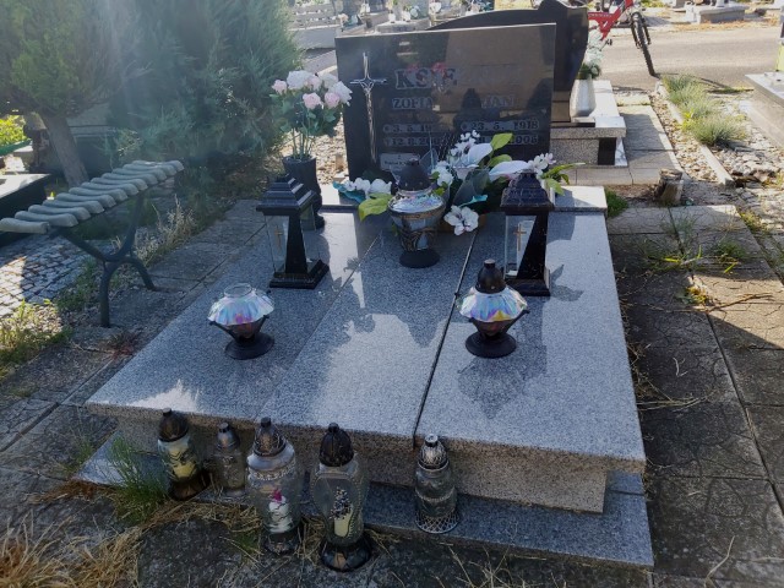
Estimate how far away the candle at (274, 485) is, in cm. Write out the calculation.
Endpoints: (270, 419), (270, 552)
Physical size ≈ 30.5 cm
Size in the image = 552 − 419 = 133 px
Focal length ≈ 590 px
Depth = focal length × physical size ÷ size in the image = 590 × 30.5 ÷ 133 = 135.3 cm
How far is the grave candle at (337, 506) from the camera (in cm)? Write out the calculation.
Endpoints: (333, 422), (345, 571)
Physical size ≈ 33.2 cm
Size in the image = √((345 − 333)² + (571 − 422)²) = 149 px
Depth = focal length × physical size ÷ size in the image = 590 × 33.2 ÷ 149 = 131.5 cm
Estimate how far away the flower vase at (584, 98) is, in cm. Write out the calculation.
Endpoints: (580, 78), (580, 121)
Physical size ≈ 27.8 cm
Size in the image = 121 − 78 = 43 px
Depth = focal length × physical size ÷ size in the image = 590 × 27.8 ÷ 43 = 381.4 cm
